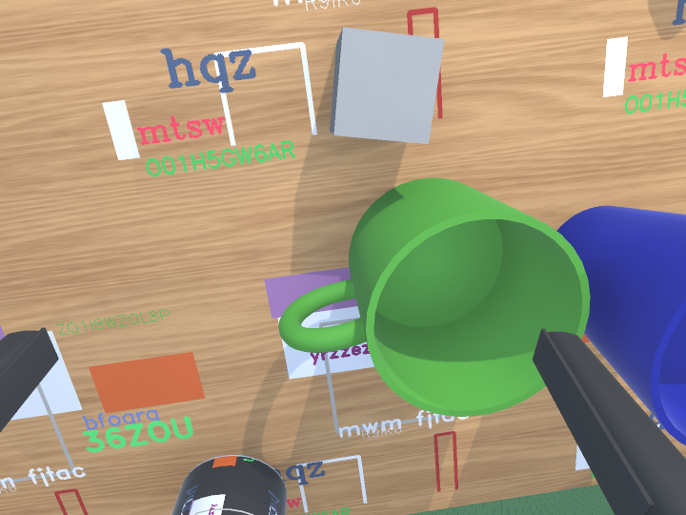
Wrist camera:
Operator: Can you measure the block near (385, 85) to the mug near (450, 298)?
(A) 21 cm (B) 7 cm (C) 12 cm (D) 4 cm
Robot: C
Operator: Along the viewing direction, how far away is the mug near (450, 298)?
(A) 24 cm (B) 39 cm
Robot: A
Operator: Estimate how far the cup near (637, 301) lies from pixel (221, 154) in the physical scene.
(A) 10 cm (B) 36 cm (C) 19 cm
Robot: C
